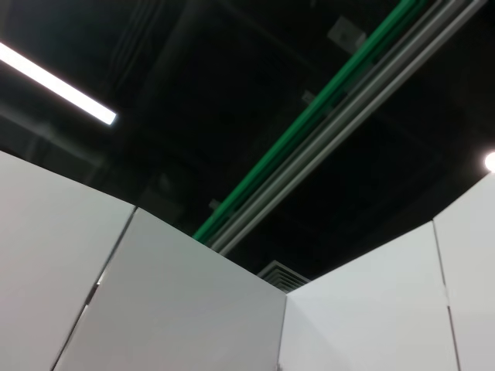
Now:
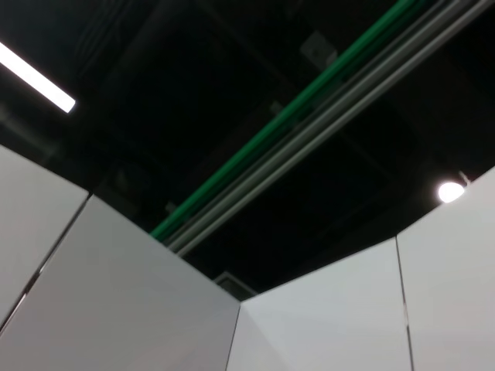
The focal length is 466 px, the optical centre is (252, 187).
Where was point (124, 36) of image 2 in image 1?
[154, 45]
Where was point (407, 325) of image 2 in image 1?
[448, 306]
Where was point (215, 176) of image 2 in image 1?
[254, 171]
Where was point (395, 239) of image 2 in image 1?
[432, 222]
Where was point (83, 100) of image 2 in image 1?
[123, 111]
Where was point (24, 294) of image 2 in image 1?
[86, 305]
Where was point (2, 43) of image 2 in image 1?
[41, 67]
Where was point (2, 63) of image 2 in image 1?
[44, 85]
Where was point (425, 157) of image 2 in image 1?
[467, 128]
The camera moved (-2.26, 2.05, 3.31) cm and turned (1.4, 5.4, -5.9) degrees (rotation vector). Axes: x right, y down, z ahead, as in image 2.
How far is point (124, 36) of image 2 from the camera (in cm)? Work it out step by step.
Match in image 1: (154, 45)
Lens distortion: small
Without the rotation = (154, 45) rotated by (-1.4, -5.4, 5.9) degrees = (123, 43)
Parallax in y = 43 - 36 = 7 px, too small to triangulate
Depth: about 235.3 cm
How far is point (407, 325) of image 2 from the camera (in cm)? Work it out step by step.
Match in image 1: (448, 306)
Lens distortion: small
Without the rotation = (448, 306) rotated by (-1.4, -5.4, 5.9) degrees = (386, 331)
Parallax in x = 386 - 407 = -21 px
Pixels from centre = 386 - 252 = 134 px
Depth = (focal length * move right - pixels from centre * move ahead) / parallax = (466 * (-2.26) - 134 * 3.31) / (-21) = (-1053.16 - 443.54) / (-21) = -1496.7 / (-21) = 71.3 cm
